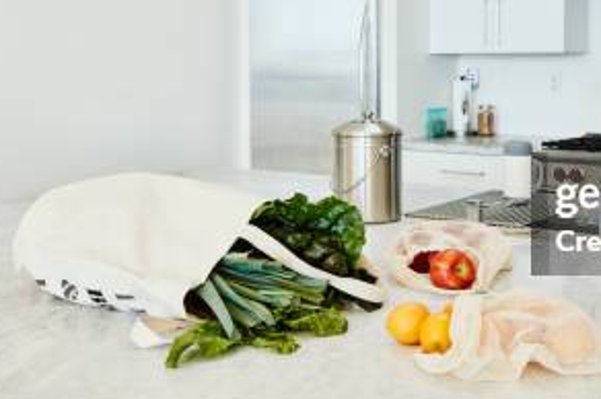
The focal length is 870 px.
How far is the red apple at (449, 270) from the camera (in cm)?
138.3
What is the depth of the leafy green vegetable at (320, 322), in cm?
116.8
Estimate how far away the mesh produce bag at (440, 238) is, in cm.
150.1
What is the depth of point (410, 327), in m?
1.101
